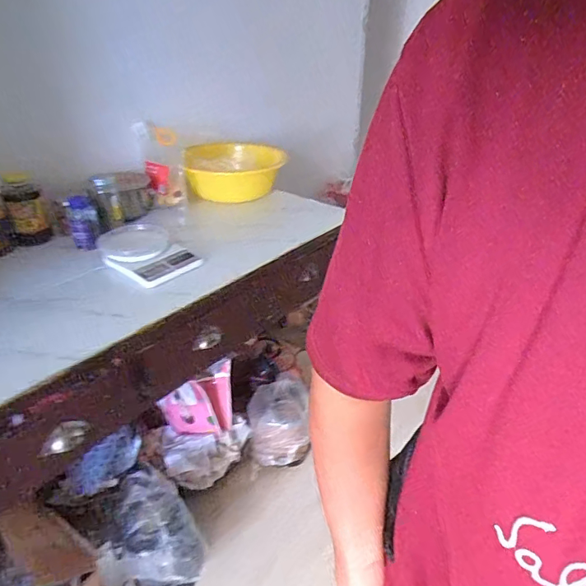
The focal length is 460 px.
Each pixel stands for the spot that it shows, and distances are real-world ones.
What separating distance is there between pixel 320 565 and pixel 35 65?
4.670ft

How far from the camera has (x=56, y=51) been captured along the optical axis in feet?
2.591

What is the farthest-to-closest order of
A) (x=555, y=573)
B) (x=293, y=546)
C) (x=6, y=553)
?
1. (x=293, y=546)
2. (x=6, y=553)
3. (x=555, y=573)

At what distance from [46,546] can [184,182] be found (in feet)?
3.238

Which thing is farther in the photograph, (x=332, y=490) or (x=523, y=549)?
(x=332, y=490)

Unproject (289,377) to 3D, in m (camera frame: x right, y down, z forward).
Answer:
(-0.013, 0.302, 1.654)

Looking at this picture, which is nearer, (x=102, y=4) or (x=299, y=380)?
(x=102, y=4)

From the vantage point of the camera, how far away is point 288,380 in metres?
1.634

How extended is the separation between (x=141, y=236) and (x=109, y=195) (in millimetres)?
150

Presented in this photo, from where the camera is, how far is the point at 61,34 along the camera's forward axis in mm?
724

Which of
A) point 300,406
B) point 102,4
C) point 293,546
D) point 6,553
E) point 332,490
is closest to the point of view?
point 332,490

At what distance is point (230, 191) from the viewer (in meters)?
1.374

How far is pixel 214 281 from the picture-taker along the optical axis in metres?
1.116

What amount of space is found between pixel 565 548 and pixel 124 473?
130.7 cm

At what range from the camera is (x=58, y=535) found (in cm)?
113.0

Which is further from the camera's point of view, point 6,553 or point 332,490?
point 6,553

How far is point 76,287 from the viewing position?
963 millimetres

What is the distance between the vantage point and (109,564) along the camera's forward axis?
109.4 cm

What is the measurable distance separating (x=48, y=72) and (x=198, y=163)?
531mm

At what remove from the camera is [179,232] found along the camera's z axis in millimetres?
1230

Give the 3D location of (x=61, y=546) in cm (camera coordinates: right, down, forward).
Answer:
(-55.2, 60.3, 110.0)

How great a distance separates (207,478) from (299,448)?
31.0cm

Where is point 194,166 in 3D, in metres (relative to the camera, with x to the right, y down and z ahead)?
(-0.288, -0.370, 1.351)
